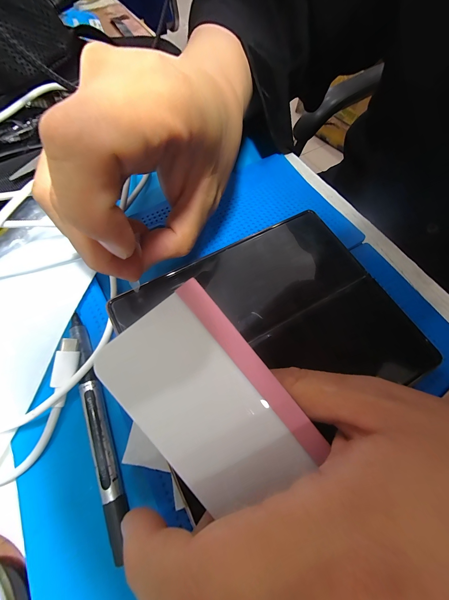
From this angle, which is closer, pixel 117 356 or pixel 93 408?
pixel 117 356

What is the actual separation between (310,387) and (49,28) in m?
0.35

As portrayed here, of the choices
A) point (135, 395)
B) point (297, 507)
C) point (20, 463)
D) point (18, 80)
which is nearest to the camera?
point (297, 507)

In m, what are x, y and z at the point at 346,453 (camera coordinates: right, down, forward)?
(0.039, 0.049, 0.075)

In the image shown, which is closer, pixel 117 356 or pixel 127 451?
pixel 117 356

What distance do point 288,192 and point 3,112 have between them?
0.24 metres

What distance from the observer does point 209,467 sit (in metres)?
0.09

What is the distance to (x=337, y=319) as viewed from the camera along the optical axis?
15.9cm

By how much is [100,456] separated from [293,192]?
21.6cm

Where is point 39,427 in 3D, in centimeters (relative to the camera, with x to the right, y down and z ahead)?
(-9.4, 6.4, 11.9)

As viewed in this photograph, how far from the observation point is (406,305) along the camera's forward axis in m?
0.15

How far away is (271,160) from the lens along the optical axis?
8.20 inches

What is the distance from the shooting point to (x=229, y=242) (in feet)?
0.57

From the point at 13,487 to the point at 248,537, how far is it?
12.2cm

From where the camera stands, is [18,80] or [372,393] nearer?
[372,393]

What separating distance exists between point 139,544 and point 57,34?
368mm

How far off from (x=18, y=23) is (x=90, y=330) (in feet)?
0.89

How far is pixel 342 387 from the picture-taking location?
0.09 m

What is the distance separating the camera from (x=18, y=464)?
11.4 cm

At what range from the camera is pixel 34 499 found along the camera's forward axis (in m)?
0.11

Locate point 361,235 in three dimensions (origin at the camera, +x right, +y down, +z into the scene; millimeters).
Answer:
(103, -48, 176)

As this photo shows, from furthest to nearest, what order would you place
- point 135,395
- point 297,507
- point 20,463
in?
point 20,463
point 135,395
point 297,507

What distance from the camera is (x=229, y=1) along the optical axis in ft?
0.65
